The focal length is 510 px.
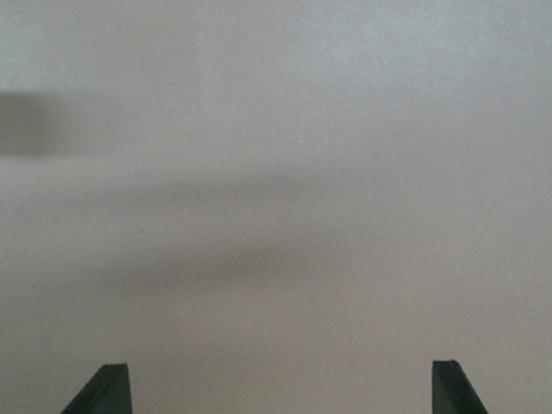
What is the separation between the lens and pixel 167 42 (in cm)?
59.4

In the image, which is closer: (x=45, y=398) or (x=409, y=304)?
(x=409, y=304)

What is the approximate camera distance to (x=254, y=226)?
2.071 ft

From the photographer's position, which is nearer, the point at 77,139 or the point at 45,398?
the point at 77,139

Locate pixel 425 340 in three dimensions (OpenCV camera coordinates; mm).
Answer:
(189, 169, 642)

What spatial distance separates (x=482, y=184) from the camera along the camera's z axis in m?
0.59

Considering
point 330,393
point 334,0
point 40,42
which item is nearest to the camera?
point 334,0

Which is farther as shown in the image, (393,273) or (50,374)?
(50,374)

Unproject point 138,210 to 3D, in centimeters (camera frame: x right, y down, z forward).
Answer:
(-16.7, 0.4, 64.1)

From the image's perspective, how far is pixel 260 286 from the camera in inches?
25.47

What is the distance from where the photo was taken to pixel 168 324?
0.67 meters

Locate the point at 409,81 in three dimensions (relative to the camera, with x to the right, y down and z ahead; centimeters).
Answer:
(15.4, -14.5, 57.6)

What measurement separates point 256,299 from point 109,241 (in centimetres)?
19.6

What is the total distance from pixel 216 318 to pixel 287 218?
0.16m

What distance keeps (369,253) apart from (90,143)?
1.188 feet

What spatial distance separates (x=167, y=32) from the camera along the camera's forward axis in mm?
591

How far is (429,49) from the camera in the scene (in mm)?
567

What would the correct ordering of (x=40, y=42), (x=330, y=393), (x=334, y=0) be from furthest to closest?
(x=330, y=393) → (x=40, y=42) → (x=334, y=0)

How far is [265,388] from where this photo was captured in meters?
0.68

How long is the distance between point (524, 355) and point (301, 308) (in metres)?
0.29

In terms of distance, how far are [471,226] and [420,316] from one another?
130 mm

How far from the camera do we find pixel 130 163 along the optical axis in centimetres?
62.9

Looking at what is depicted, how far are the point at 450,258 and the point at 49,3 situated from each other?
0.56m
